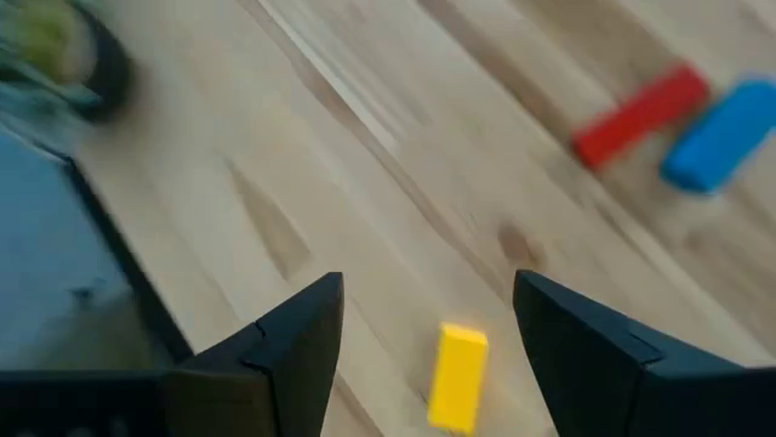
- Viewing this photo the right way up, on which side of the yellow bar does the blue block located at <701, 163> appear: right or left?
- Right.
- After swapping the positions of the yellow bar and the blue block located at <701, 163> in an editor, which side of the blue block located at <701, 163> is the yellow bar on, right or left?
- Right.
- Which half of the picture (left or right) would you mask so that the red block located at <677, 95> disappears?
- Right.
